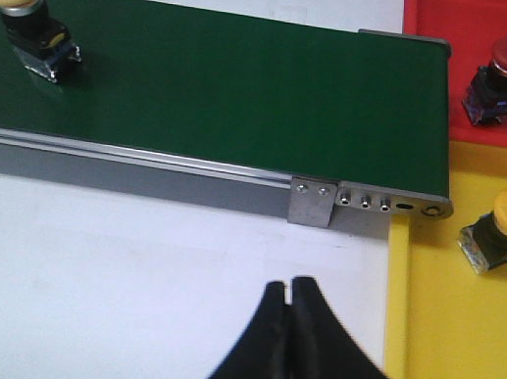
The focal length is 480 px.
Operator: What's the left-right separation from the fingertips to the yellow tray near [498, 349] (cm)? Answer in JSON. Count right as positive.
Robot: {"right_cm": 14.8}
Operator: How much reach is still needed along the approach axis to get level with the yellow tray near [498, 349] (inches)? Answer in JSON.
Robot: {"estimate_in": 7.5}
